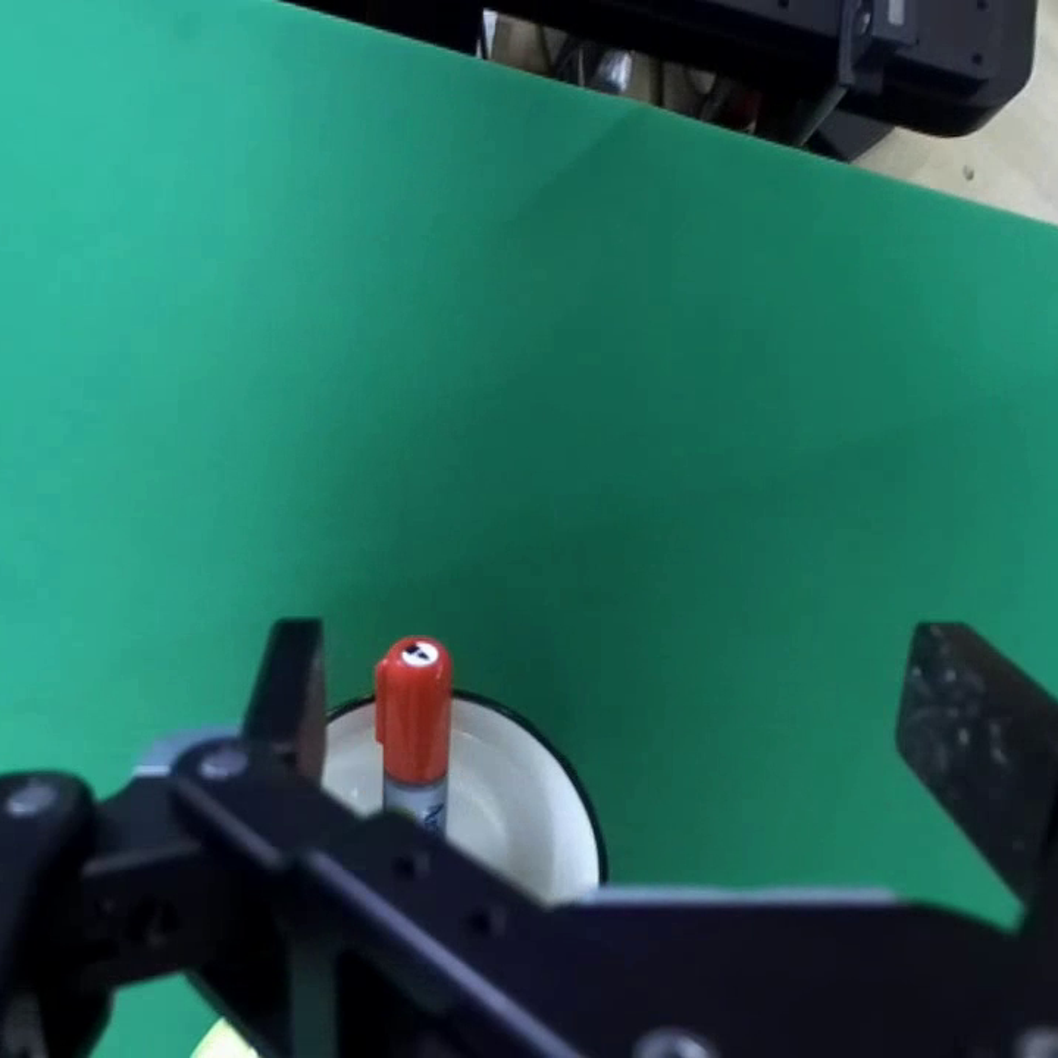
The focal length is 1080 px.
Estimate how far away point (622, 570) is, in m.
0.38
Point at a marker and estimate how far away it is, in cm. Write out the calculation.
Pixel: (416, 666)
Opposite edges: (376, 735), (448, 735)
Size in pixels = 448 - 376 = 72 px
Physical size ≈ 1.8 cm
Depth = focal length × physical size / size in pixels = 1080 × 1.8 / 72 = 27.0 cm
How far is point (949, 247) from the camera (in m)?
0.44
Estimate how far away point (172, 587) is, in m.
0.36
